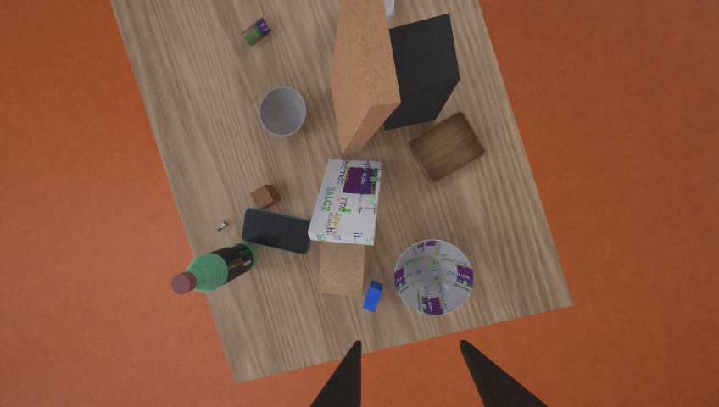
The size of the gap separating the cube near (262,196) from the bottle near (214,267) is 83 millimeters.
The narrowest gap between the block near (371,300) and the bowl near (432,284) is 36 millimeters.
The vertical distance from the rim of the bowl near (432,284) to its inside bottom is 59 millimeters.
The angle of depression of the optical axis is 82 degrees.
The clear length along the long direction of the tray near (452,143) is 101 millimeters.
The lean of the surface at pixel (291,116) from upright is 90 degrees.
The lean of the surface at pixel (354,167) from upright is 50 degrees.
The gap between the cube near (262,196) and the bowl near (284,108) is 91 millimeters.
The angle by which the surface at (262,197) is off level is 0 degrees.
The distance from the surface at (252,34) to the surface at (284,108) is 143 millimeters.
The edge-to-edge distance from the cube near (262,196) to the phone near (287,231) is 5 millimeters.
